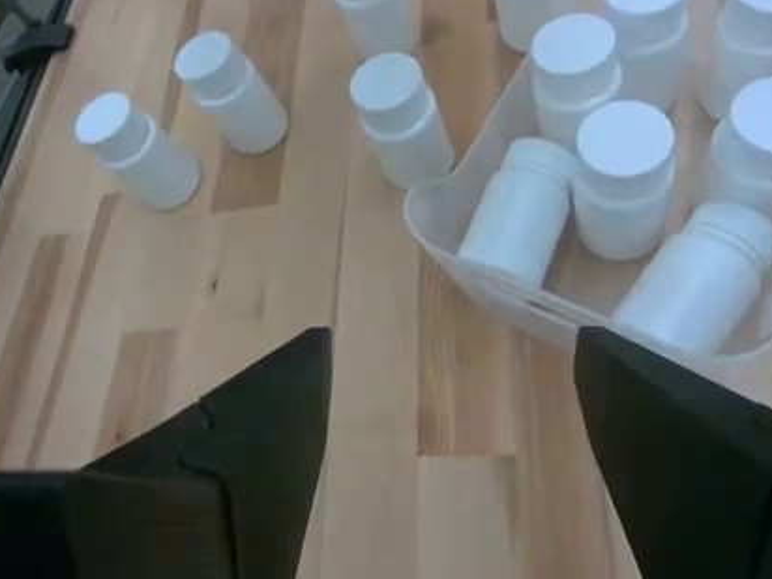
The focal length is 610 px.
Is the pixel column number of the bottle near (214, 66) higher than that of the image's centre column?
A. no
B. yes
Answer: A
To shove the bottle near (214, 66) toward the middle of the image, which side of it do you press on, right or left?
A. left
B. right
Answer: A
